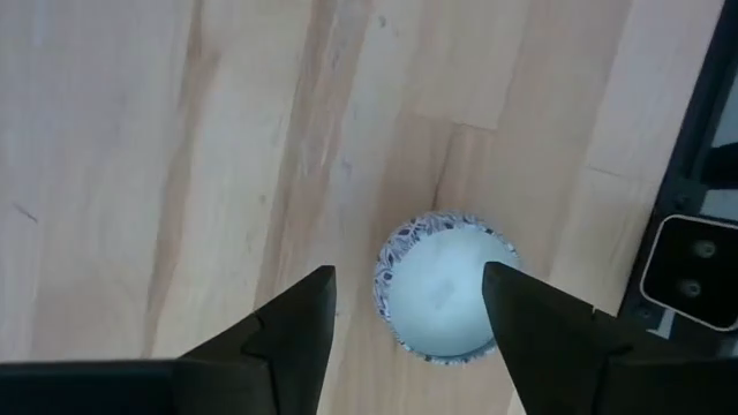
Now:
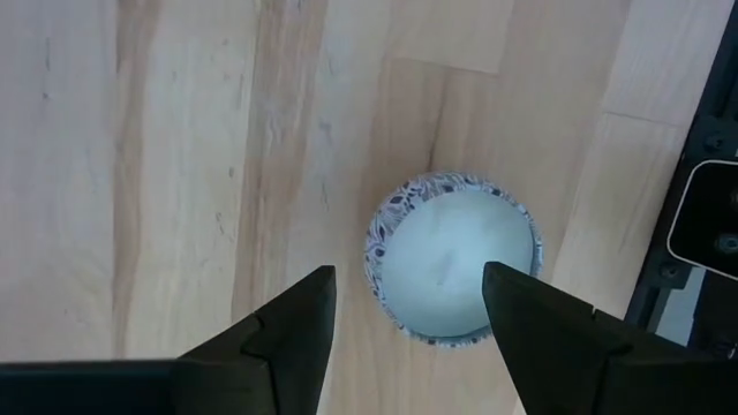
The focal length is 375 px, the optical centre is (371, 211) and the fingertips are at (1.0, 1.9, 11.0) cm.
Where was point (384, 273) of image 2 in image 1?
[391, 294]
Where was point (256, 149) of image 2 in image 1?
[287, 180]
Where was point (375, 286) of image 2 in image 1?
[382, 305]
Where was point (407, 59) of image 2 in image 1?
[420, 114]
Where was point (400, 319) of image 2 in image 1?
[402, 336]
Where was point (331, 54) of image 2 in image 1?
[357, 106]
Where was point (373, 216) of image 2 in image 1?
[383, 245]
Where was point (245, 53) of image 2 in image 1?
[285, 100]
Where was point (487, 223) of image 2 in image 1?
[480, 257]
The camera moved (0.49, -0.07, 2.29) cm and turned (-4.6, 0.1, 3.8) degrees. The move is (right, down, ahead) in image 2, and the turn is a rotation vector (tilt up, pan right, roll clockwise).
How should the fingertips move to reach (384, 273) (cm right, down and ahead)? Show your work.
Same point in image 1: (391, 294)
Lens distortion: small
Corrected for the turn = (391, 294) rotated by (4.6, -0.1, -3.8) degrees = (394, 261)
Shift in y = 261 - 273 = -12 px
Pixels from centre = 261 - 211 = 50 px
Depth = (focal length × move down - pixels from centre × move ahead) / shift = (375 × (-0.07) - 50 × 2.29) / (-12) = (-26.25 - 114.5) / (-12) = -140.75 / (-12) = 11.7 cm
Right of the camera = (x - centre x) × depth / focal length = (384 - 371) × 11.7 / 375 = 0.4 cm
Down from the camera = (y - centre y) × depth / focal length = (273 - 211) × 11.7 / 375 = 1.9 cm
Offset = (right, down, depth) - fingertips = (0.4, 1.9, 11.7) - (1.0, 1.9, 11.0) = (-0.6, 0.0, 0.7) cm
Would the fingertips close on that exact spot? maybe
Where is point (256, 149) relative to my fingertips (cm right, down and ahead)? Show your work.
Same point in image 1: (287, 180)
Lens distortion: small
Corrected for the turn = (287, 180) rotated by (4.6, -0.1, -3.8) degrees = (283, 155)
Shift in x = 283 - 256 = 27 px
Pixels from centre = 283 - 371 = -88 px
Depth = (focal length × move right - pixels from centre × move ahead) / shift = (375 × 0.49 - (-88) × 2.29) / 27 = (183.75 - (-201.52)) / 27 = 385.27 / 27 = 14.3 cm
Right of the camera = (x - centre x) × depth / focal length = (256 - 371) × 14.3 / 375 = -4.4 cm
Down from the camera = (y - centre y) × depth / focal length = (149 - 211) × 14.3 / 375 = -2.4 cm
Offset = (right, down, depth) - fingertips = (-4.4, -2.4, 14.3) - (1.0, 1.9, 11.0) = (-5.4, -4.3, 3.3) cm
Would the fingertips close on that exact spot? no
